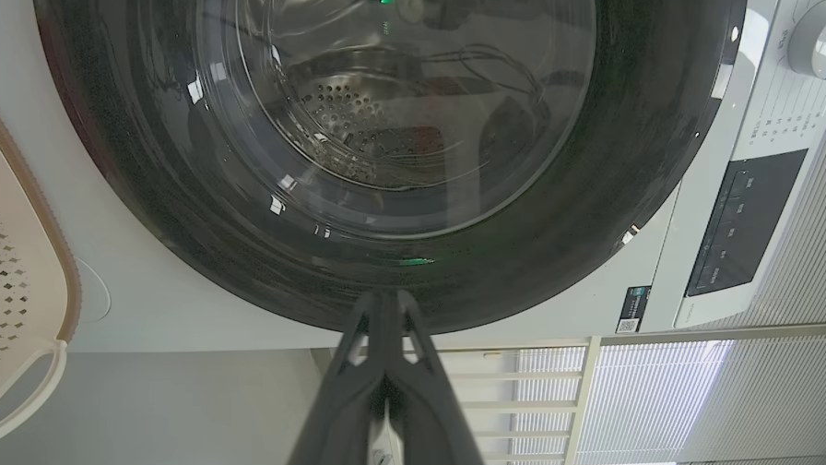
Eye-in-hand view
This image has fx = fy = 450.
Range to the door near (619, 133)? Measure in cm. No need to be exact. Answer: 35 centimeters
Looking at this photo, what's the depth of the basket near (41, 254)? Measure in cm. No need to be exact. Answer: 42 centimeters
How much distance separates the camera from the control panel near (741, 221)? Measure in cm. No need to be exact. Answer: 43 centimeters
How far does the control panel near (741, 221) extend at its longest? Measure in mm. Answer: 148 millimeters
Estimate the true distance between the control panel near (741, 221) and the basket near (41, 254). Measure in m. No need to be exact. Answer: 0.68 meters
